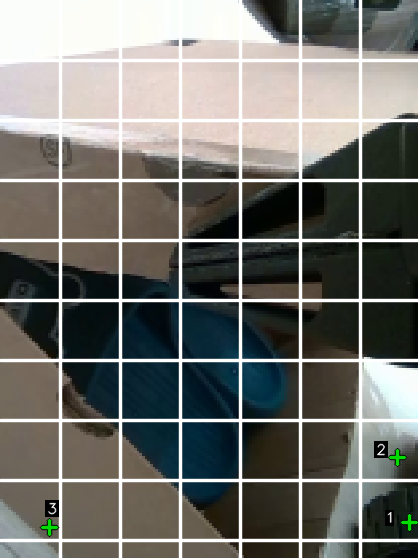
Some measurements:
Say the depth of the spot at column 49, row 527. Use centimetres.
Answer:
24.0 cm
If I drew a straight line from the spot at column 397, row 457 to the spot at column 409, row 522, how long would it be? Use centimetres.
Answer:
20.3 cm
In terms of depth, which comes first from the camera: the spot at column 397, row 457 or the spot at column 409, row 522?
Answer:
The spot at column 409, row 522
